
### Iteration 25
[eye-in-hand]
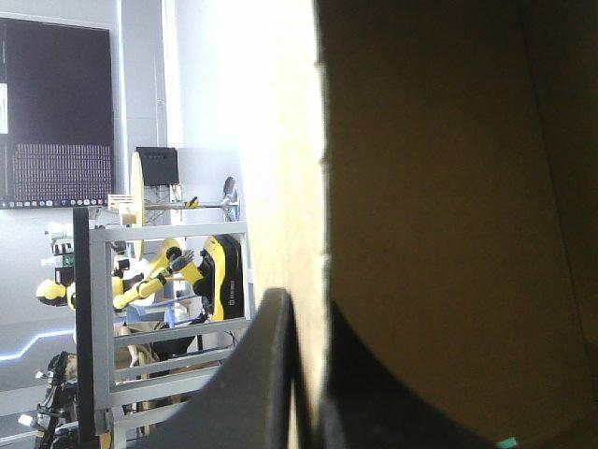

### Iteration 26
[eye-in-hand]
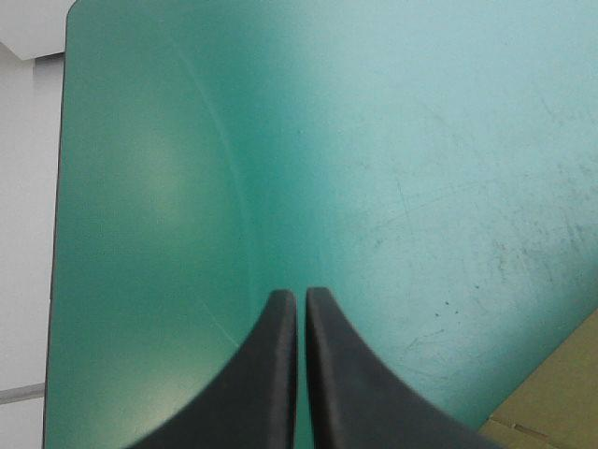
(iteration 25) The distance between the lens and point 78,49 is 4.32 meters.
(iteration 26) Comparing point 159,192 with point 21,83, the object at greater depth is point 21,83.
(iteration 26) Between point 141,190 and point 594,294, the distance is 0.42 meters.
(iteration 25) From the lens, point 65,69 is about 4.26 meters away.
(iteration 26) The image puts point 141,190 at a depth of 0.47 meters.
